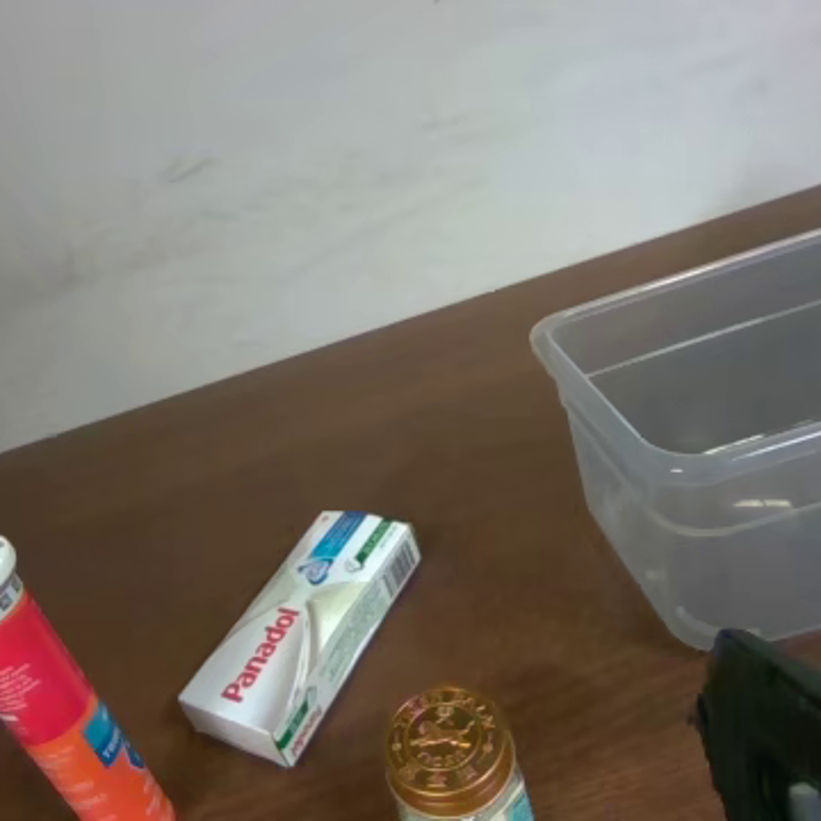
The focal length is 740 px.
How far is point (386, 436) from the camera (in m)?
0.476
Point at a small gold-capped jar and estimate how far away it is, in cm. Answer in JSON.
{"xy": [452, 767], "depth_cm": 20.7}
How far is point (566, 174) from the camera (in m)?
0.591
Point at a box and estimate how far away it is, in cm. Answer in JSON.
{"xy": [265, 685], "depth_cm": 29.0}
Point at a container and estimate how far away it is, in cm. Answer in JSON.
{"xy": [817, 391], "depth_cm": 35.6}
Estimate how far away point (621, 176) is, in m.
0.597
